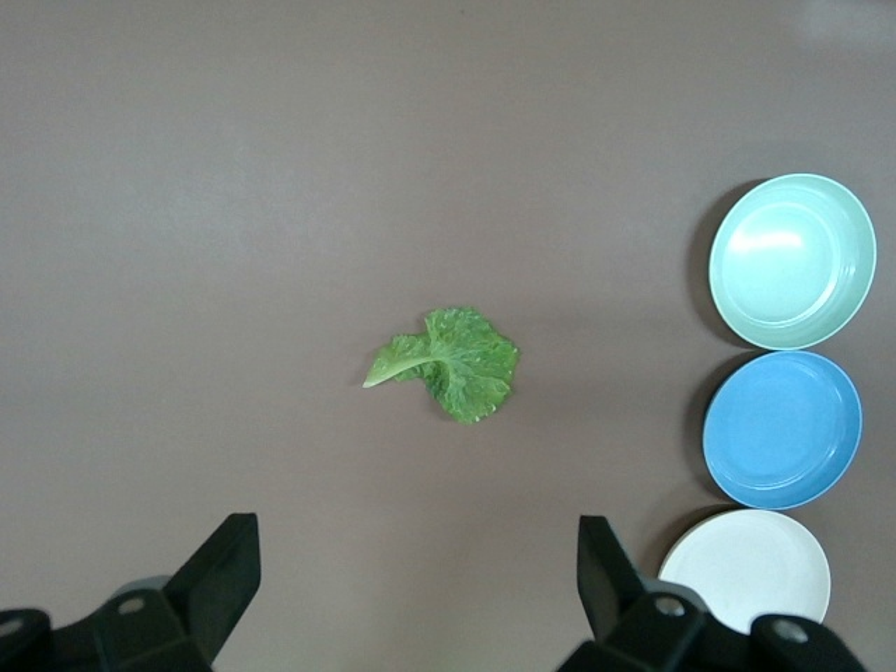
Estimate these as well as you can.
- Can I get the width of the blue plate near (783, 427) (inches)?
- 7.8 in.
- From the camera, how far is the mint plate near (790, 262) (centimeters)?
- 62.6 cm.
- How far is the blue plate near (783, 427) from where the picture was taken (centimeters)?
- 66.0 cm.
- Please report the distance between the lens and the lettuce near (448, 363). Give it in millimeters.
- 603 mm.
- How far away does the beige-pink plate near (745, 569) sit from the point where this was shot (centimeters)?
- 68.7 cm.
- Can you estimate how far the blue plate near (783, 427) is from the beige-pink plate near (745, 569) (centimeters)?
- 19.0 cm.
